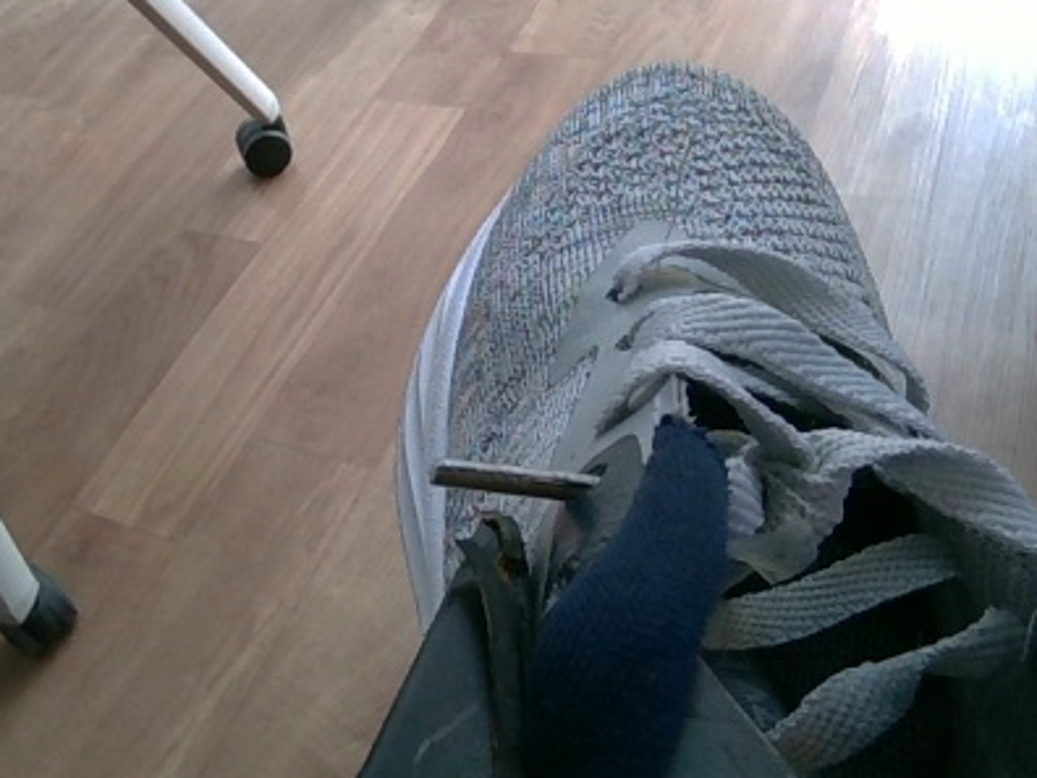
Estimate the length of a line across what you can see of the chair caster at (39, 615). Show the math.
Physical size ≈ 4.7 cm
Edges: (17, 648), (59, 588)
Size in the image = √((59 - 17)² + (648 - 588)²) = 73 px
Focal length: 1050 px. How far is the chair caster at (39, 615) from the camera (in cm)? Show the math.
Depth = focal length × physical size / size in the image = 1050 × 4.7 / 73 = 67.6 cm
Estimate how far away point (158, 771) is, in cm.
65.4
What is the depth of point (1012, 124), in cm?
84.5
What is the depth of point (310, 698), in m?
0.661
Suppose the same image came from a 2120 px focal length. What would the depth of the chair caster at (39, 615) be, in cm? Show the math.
Depth = focal length × physical size / size in the image = 2120 × 4.7 / 73 = 136.5 cm
